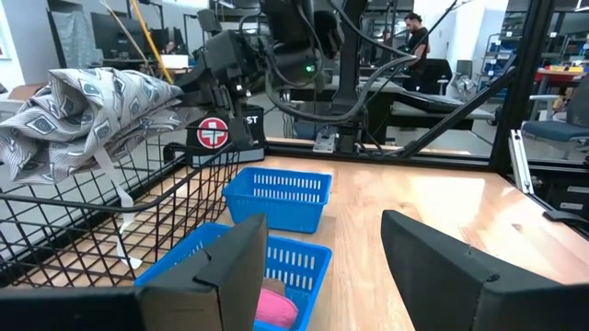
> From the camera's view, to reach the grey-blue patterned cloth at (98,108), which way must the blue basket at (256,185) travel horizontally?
left
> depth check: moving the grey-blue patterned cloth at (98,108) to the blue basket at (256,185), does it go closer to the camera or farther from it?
farther
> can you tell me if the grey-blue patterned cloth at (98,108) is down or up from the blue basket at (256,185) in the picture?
up
